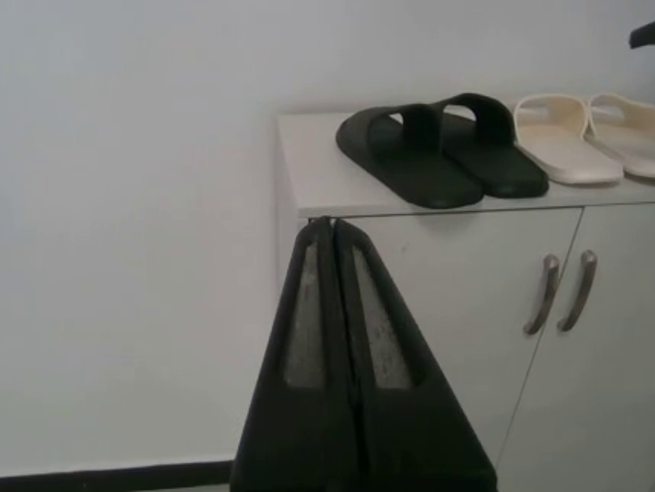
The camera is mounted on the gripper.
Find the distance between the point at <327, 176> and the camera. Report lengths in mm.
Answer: 402
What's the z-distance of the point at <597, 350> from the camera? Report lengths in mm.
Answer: 486
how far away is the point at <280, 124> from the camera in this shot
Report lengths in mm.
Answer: 531
